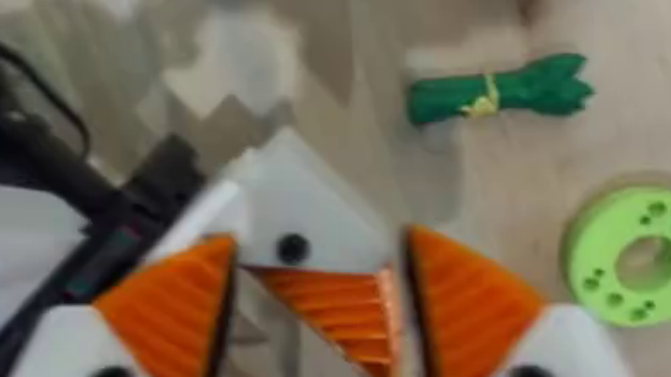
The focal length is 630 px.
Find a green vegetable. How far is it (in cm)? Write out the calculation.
Position in the image: (503, 93)
Opposite edges: (407, 95), (587, 82)
Size in pixels = sqrt((587 - 407)^2 + (95 - 82)^2) = 180 px
Actual size: about 9.5 cm
Distance = focal length * actual size / size in pixels = 630 * 9.5 / 180 = 33.2 cm
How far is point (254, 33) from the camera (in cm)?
35.8
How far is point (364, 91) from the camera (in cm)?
36.7
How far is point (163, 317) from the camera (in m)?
0.150
